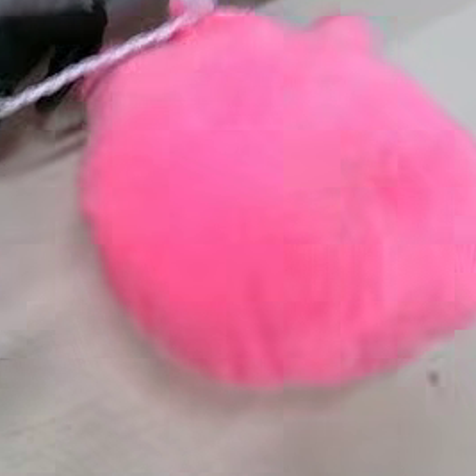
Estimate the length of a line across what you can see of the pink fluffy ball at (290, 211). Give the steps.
Real size ≈ 8.4 cm
Opposite edges: (159, 26), (397, 361)
Apparent size = √((397 - 159)² + (361 - 26)²) = 411 px
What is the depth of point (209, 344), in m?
0.136
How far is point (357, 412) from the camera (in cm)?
15.5
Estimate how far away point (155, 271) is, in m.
0.134
